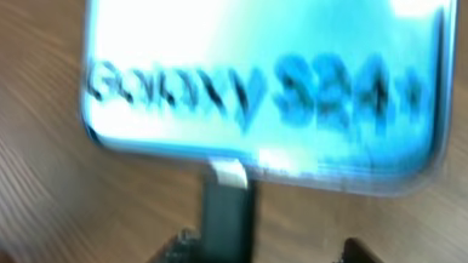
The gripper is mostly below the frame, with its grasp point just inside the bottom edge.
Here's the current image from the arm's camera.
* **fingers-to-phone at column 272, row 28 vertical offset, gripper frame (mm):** 56 up
